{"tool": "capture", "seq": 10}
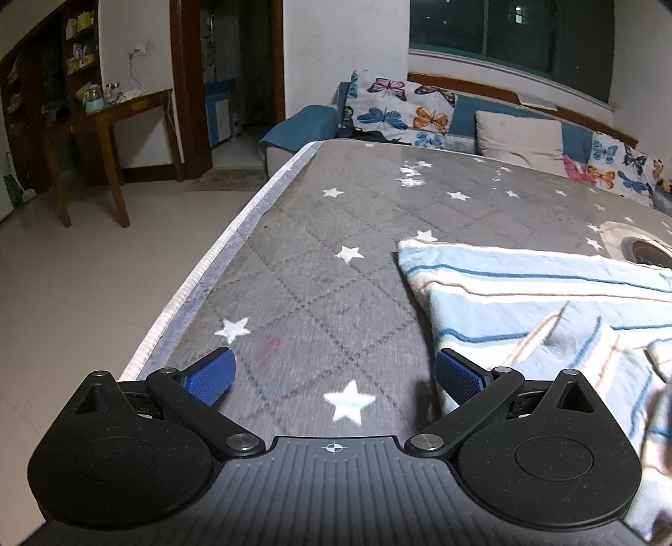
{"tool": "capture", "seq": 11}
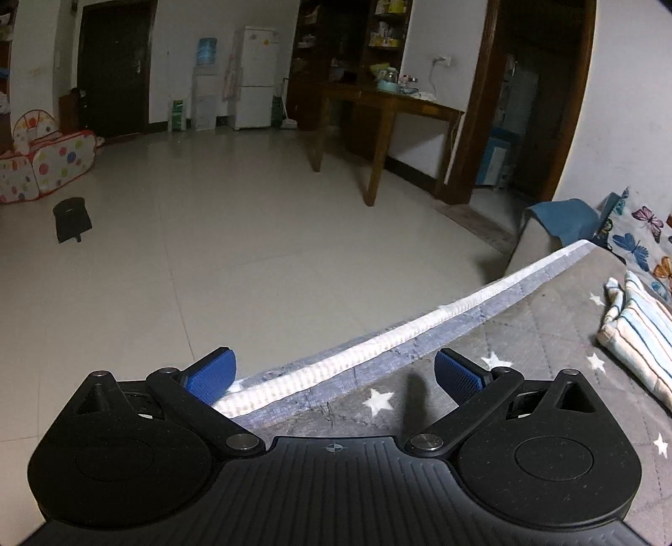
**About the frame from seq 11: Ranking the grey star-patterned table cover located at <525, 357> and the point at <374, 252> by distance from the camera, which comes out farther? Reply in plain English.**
The point at <374, 252> sits farther back.

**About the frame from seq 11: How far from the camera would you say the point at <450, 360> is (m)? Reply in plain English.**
0.12 m or so.

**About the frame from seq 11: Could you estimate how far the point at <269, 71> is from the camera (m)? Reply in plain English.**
The point at <269, 71> sits about 3.36 m away.

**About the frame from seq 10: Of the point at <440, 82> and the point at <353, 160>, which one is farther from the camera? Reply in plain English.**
Looks like the point at <440, 82>.

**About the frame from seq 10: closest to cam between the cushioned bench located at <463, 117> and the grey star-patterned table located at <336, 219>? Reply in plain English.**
It's the grey star-patterned table.

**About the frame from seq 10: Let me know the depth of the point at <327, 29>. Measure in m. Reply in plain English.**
Estimated at 1.49 m.

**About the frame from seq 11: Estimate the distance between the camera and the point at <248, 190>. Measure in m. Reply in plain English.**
It's roughly 1.98 m from the lens.

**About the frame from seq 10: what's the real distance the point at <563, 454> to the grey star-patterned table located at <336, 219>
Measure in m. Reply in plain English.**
0.28 m or so.

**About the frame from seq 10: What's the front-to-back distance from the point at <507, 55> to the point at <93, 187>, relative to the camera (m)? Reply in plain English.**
Approximately 0.40 m.

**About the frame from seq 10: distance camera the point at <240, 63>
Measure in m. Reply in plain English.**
Depth: 2.97 m.

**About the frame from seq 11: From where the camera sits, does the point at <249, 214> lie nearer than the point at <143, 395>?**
no

